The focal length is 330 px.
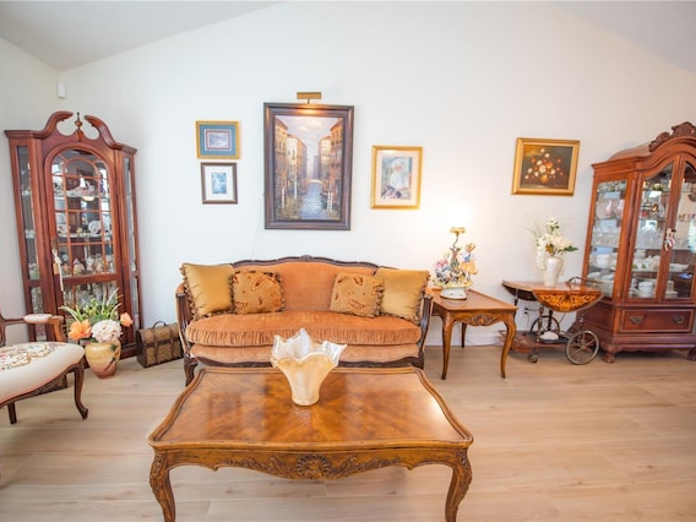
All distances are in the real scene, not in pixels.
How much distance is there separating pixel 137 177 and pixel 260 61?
5.12ft

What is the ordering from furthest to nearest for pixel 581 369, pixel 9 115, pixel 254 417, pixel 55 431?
1. pixel 581 369
2. pixel 9 115
3. pixel 55 431
4. pixel 254 417

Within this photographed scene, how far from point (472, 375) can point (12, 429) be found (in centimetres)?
319

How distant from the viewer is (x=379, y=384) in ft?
5.68

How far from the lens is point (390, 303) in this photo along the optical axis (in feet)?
9.11

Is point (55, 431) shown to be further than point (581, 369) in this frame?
No

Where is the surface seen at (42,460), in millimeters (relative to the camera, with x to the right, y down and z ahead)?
(-1608, 1046, 1685)

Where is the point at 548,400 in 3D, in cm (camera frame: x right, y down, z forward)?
(147, 102, 249)

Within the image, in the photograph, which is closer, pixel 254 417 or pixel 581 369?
pixel 254 417

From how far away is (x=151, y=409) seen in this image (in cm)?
217

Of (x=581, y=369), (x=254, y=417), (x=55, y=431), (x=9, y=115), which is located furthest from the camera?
(x=581, y=369)

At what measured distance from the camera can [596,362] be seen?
3.21 meters

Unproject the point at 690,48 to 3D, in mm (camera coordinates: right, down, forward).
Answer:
(3139, -1953, 3157)

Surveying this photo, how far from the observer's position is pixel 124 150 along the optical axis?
2.77 m

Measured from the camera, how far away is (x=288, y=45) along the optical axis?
3000 millimetres

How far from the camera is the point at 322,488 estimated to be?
1603mm

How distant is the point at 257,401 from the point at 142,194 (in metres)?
2.51

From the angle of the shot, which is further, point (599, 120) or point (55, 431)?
point (599, 120)

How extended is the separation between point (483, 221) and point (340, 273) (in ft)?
5.23

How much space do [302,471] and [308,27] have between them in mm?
3397

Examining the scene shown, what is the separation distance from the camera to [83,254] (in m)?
2.73

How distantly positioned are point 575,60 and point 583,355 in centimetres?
285

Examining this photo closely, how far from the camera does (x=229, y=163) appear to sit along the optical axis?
3094 millimetres
